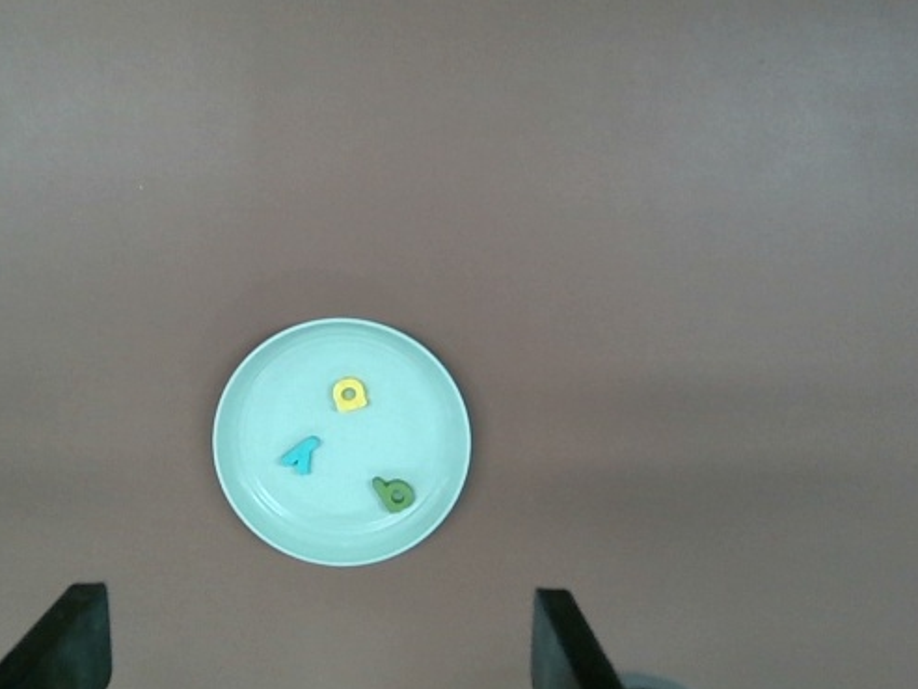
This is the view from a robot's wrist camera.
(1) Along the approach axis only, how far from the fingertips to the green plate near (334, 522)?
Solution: About 40.8 centimeters, forward only.
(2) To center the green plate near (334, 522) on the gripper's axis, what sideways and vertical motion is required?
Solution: It's 1.9 centimeters to the left and 13.5 centimeters down in the gripper's frame.
